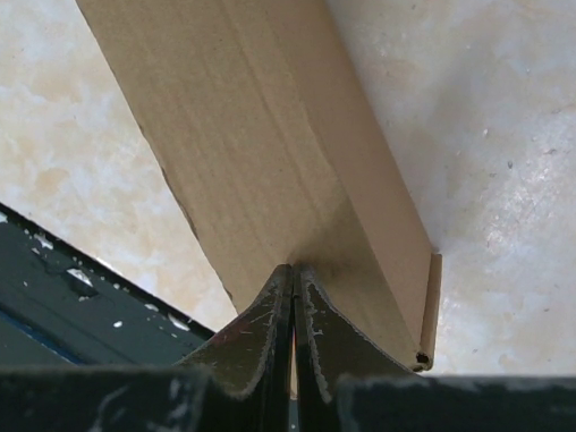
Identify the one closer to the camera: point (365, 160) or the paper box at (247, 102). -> the paper box at (247, 102)
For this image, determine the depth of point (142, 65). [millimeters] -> 144 mm
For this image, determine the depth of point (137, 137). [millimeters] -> 260 mm
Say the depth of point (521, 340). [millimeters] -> 234 mm
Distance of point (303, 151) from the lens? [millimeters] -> 140 mm
